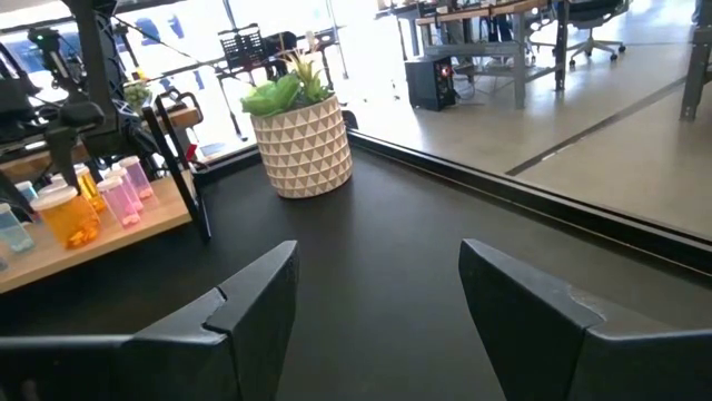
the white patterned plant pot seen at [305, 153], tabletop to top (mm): 117
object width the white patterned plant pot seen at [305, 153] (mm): 122
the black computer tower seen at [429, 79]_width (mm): 397
